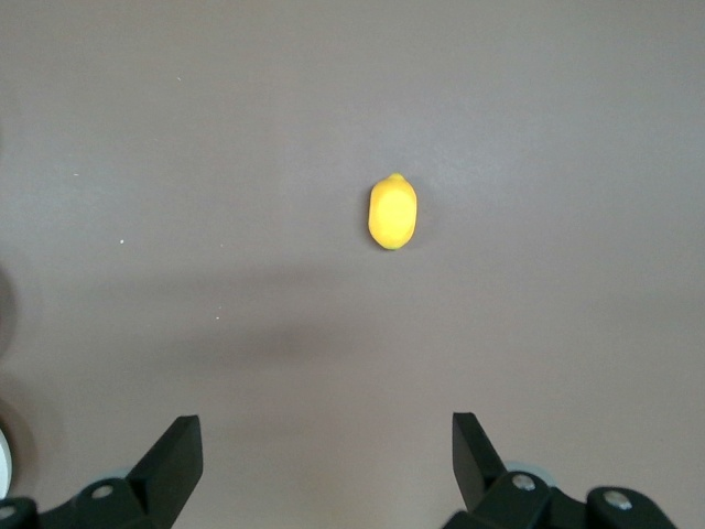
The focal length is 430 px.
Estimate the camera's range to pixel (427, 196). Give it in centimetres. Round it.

55 cm

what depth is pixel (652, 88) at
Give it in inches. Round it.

21 in

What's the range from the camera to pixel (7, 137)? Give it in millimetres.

541 mm

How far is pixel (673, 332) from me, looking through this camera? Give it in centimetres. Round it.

57 cm

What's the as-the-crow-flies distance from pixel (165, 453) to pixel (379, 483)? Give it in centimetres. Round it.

55 cm

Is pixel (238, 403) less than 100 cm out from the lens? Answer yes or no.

yes

